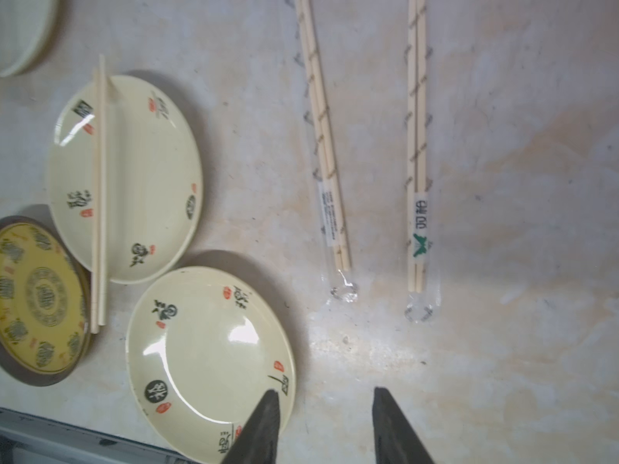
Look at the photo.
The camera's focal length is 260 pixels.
**Please tell me the depth of the point at (460,213) as seen from the camera. [centimeters]**
15.6cm

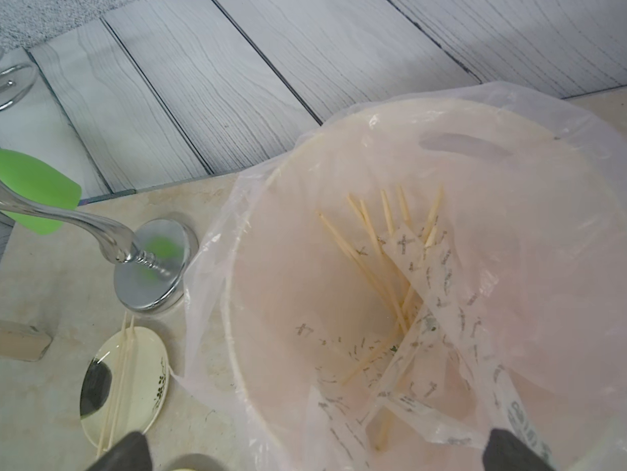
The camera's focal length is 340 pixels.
**Please tell me the depth of the point at (52,117) as seen from the camera. [centimeters]**
52.1cm

